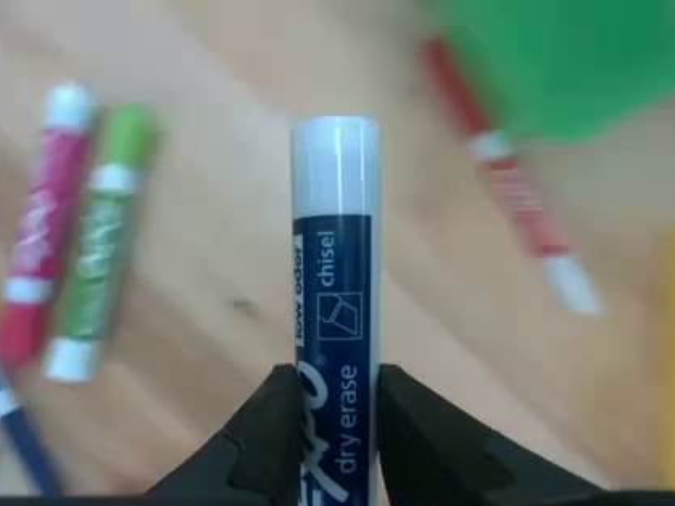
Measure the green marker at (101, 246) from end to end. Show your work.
True span ≈ 12.1 cm
Opposite edges: (69, 381), (136, 106)
Span in the image = √((136 − 69)² + (381 − 106)²) = 283 px
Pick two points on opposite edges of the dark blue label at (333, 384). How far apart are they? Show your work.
True span ≈ 1.2 cm
Opposite edges: (304, 385), (370, 384)
Span in the image = √((370 − 304)² + (385 − 384)²) = 66 px
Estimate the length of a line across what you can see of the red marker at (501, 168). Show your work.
True span ≈ 13.7 cm
Opposite edges: (427, 42), (586, 313)
Span in the image = √((586 − 427)² + (313 − 42)²) = 314 px
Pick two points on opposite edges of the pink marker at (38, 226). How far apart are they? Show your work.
True span ≈ 2.0 cm
Opposite edges: (21, 222), (70, 233)
Span in the image = √((70 − 21)² + (233 − 222)²) = 50 px
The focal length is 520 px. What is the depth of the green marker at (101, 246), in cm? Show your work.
Distance from the camera = focal length × true span / span in the image = 520 × 12.1 / 283 = 22.2 cm
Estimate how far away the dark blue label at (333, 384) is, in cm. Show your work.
Distance from the camera = focal length × true span / span in the image = 520 × 1.2 / 66 = 9.5 cm
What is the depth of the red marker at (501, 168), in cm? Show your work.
Distance from the camera = focal length × true span / span in the image = 520 × 13.7 / 314 = 22.7 cm
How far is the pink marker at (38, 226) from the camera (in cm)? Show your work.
Distance from the camera = focal length × true span / span in the image = 520 × 2.0 / 50 = 20.8 cm
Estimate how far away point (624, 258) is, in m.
0.230
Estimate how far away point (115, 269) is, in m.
0.228
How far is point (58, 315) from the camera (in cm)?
23.5
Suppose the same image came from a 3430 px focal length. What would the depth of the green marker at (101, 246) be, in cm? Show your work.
Distance from the camera = focal length × true span / span in the image = 3430 × 12.1 / 283 = 146.7 cm
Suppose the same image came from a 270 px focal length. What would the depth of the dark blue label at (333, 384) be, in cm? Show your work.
Distance from the camera = focal length × true span / span in the image = 270 × 1.2 / 66 = 4.9 cm
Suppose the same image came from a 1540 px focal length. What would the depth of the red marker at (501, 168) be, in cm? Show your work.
Distance from the camera = focal length × true span / span in the image = 1540 × 13.7 / 314 = 67.2 cm
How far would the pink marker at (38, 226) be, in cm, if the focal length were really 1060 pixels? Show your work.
Distance from the camera = focal length × true span / span in the image = 1060 × 2.0 / 50 = 42.4 cm
